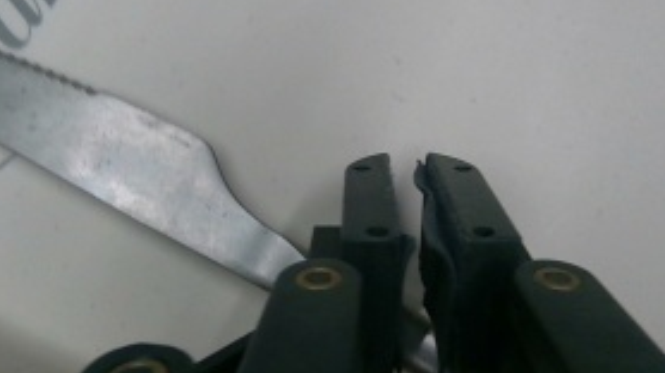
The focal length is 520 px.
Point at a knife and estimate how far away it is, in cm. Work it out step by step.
Position in the image: (89, 154)
Edges: (62, 176), (105, 95)
Apparent size = √((105 - 62)² + (176 - 95)²) = 92 px
Physical size ≈ 2.0 cm
Depth = focal length · physical size / apparent size = 520 · 2.0 / 92 = 11.3 cm
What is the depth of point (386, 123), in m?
0.118
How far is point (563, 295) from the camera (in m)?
0.069
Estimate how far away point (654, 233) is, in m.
0.120
